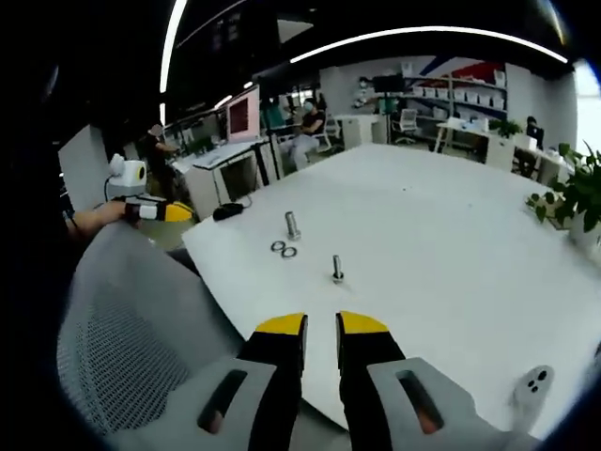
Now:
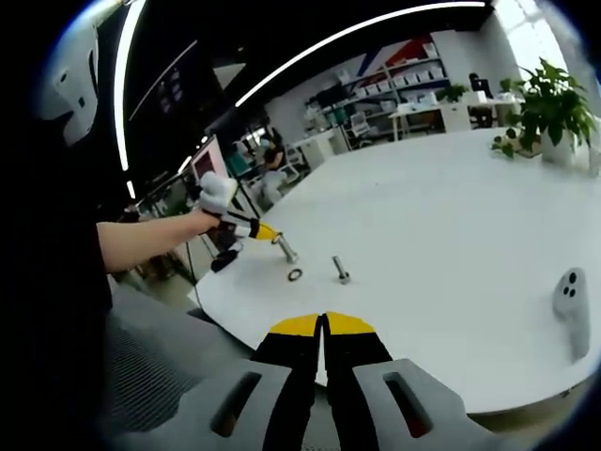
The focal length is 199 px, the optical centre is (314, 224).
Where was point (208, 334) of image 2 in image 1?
[187, 284]
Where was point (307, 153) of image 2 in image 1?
[346, 129]
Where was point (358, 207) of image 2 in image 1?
[376, 206]
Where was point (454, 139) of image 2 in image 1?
[492, 175]
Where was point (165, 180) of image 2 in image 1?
[199, 112]
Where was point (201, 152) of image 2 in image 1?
[240, 97]
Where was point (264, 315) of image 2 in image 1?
[247, 283]
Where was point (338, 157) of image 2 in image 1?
[374, 146]
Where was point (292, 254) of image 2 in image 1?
[295, 231]
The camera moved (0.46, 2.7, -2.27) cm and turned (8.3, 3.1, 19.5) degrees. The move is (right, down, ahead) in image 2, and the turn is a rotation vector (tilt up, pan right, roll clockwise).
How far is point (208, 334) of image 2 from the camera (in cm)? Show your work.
In image 1: (187, 284)
Lens distortion: too large to triangulate
Estimated depth ≈ 31.5 cm
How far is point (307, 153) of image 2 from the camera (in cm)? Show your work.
In image 1: (346, 129)
Lens distortion: too large to triangulate
Estimated depth ≈ 362.4 cm
